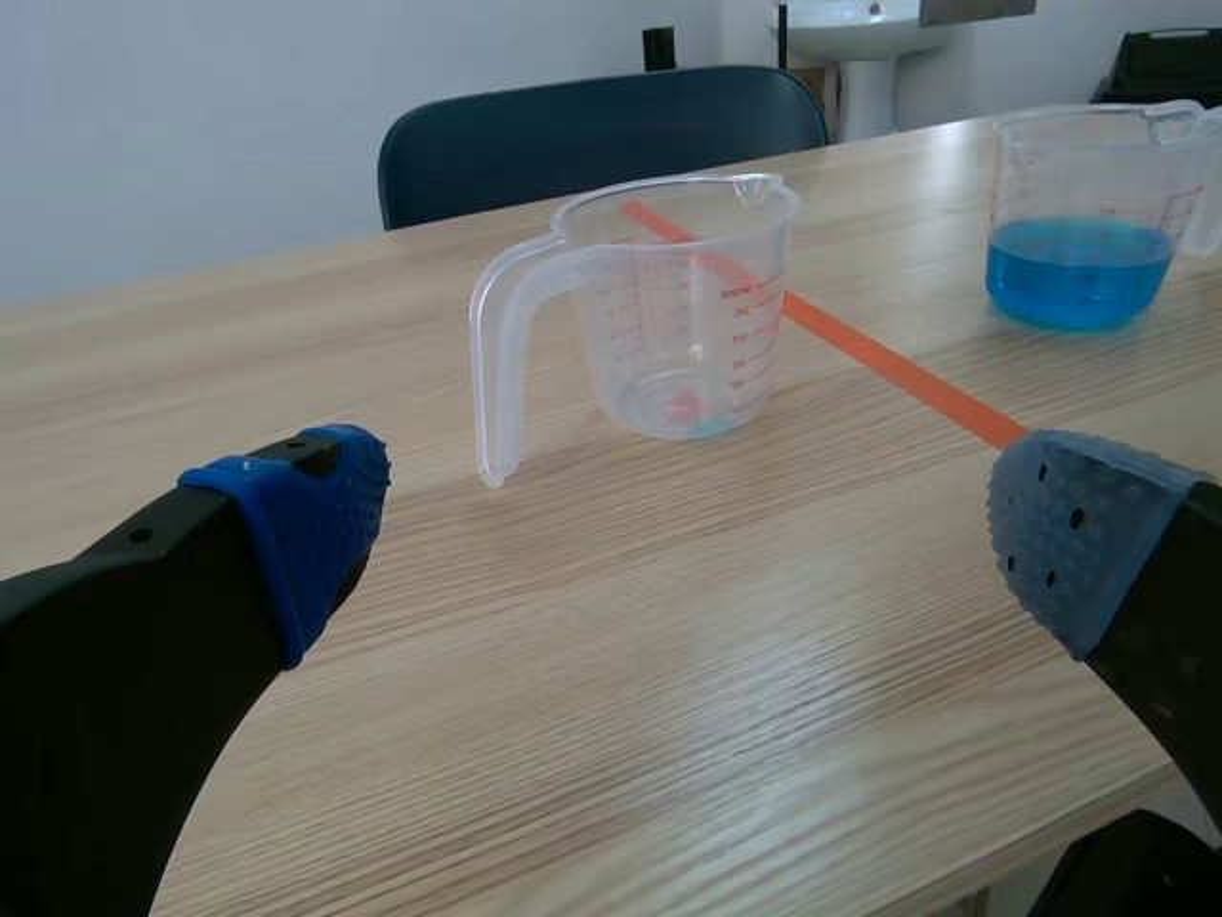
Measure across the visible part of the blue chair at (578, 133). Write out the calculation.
Physical size ~ 41.6 cm
Opposite edges: (378, 172), (809, 89)
Apparent size = sqrt((809 - 378)**2 + (172 - 89)**2) = 439 px
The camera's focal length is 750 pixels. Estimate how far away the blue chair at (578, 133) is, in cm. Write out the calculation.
Distance from the camera = focal length * physical size / apparent size = 750 * 41.6 / 439 = 71.1 cm
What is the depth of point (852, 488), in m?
0.272
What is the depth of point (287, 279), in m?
0.531
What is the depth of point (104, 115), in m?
1.268
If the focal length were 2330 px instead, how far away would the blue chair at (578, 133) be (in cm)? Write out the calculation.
Distance from the camera = focal length * physical size / apparent size = 2330 * 41.6 / 439 = 220.8 cm
